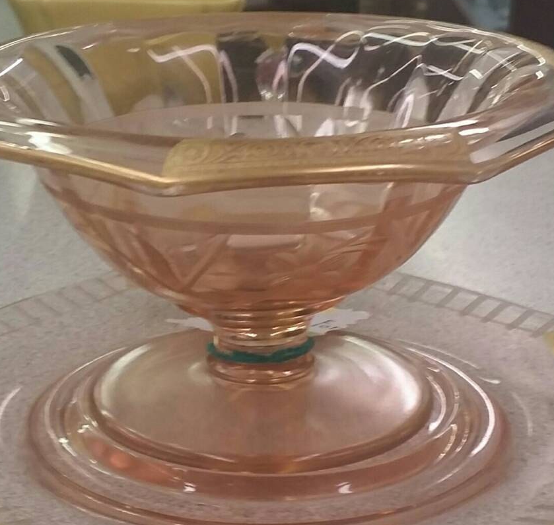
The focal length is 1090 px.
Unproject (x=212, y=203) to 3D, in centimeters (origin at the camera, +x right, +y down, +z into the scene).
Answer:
(-2, -2, 37)

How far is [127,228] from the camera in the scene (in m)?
0.37

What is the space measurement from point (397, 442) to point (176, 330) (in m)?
0.15

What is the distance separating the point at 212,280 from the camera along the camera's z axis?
14.7 inches

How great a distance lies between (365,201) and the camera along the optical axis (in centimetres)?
37

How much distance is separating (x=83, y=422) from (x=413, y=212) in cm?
14

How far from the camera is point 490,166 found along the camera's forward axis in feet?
1.00

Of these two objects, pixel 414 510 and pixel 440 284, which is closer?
pixel 414 510

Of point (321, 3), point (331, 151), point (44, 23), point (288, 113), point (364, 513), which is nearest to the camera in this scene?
point (331, 151)

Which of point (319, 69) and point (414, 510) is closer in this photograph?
point (414, 510)

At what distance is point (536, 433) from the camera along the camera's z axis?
0.40 m

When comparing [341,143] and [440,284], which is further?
[440,284]

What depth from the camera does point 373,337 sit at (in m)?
0.48

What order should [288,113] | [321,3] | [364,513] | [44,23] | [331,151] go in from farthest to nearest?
[321,3]
[44,23]
[288,113]
[364,513]
[331,151]

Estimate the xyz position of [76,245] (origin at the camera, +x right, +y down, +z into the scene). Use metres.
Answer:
(-0.12, -0.01, 0.66)

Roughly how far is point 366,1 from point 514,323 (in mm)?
1026

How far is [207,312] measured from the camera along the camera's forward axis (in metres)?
0.40

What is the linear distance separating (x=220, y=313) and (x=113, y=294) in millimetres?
161

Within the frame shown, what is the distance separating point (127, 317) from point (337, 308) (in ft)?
0.33

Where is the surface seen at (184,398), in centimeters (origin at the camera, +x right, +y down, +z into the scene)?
(-3, 5, 41)

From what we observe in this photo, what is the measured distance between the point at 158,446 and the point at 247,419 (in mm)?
35

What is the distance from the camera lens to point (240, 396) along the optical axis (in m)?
0.41

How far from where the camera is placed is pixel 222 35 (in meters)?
0.51
